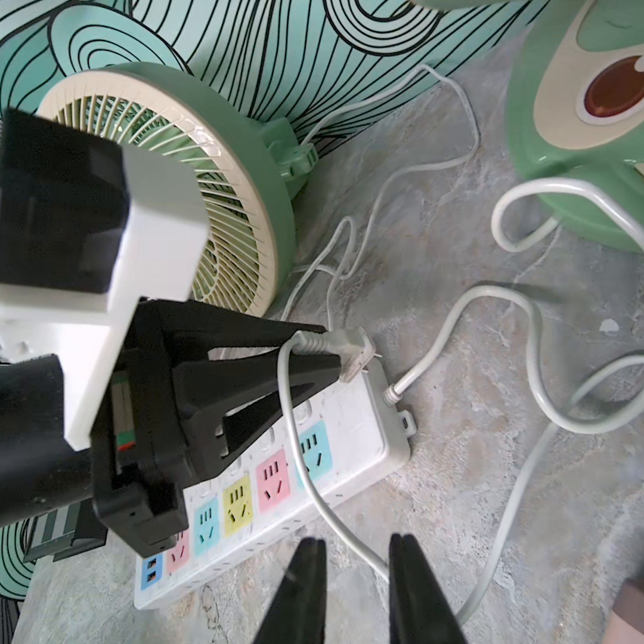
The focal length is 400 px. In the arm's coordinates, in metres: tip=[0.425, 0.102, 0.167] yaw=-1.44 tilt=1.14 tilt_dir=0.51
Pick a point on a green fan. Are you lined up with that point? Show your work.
Green fan: at (138, 103)
Spot straight below the gripper: (554, 573)
Offset right in the image ≈ -0.164 m
Offset up in the image ≈ 0.275 m
Image right, in the arm's axes = (cos(yaw), sin(yaw)) = (cos(-1.44), sin(-1.44)) = (0.130, -0.991)
Image up, in the arm's axes = (-sin(yaw), cos(yaw)) = (0.991, 0.130)
Move = offset right * image right + offset up * image up = -0.164 * (0.130, -0.991) + 0.275 * (0.991, 0.130) = (0.251, 0.198) m
New position = tip + move = (0.425, 0.102) + (0.251, 0.198) = (0.676, 0.300) m
Distance to move = sqrt(0.251^2 + 0.198^2) = 0.320 m
Lined up (within 0.02 m)? 0.320 >= 0.02, so no
